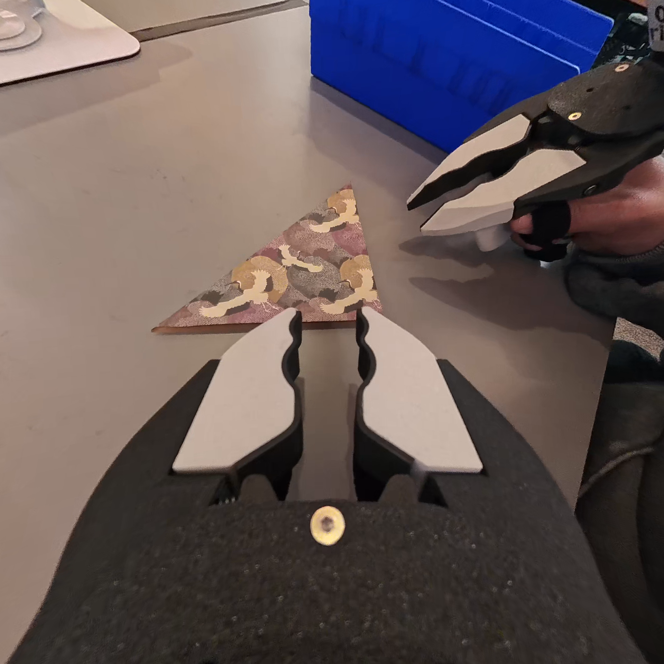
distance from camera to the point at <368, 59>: 30.3 centimeters
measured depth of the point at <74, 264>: 18.6 centimeters
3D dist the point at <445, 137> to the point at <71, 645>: 41.5 centimeters
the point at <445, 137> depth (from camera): 31.5 centimeters
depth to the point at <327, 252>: 22.8 centimeters
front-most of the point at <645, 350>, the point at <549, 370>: The point at <549, 370>
